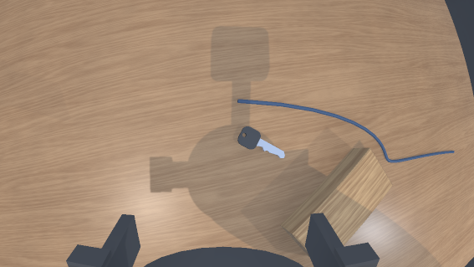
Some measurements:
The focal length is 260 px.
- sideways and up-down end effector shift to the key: 1.3 inches to the right, 0.6 inches up
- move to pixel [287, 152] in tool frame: 2.6 inches to the right, 0.1 inches up, 4.9 inches forward
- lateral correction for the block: right
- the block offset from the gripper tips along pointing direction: 3.4 inches
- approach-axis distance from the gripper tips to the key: 4.7 inches
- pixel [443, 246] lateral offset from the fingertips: 14.4 inches to the right
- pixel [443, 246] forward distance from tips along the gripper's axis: 4.5 inches
